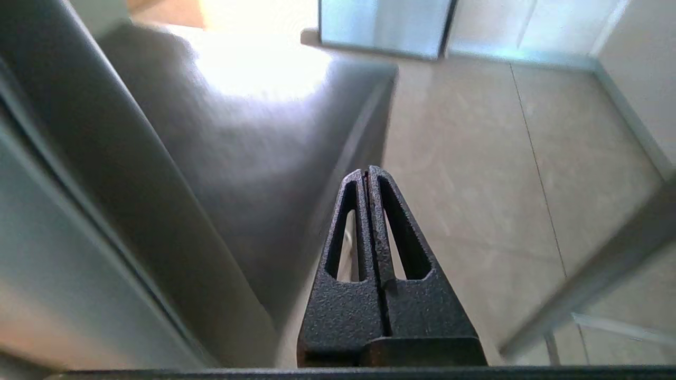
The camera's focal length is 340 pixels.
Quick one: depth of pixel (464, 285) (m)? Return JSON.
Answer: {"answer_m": 0.841}
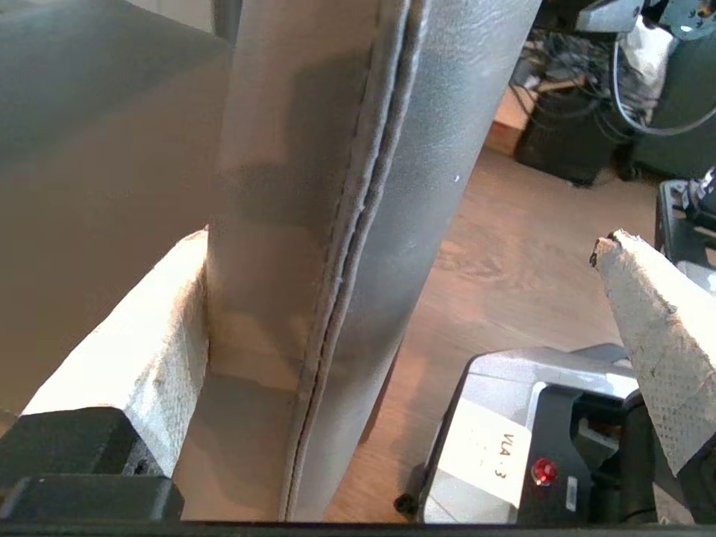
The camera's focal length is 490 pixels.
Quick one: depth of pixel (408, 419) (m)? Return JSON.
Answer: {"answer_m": 0.863}
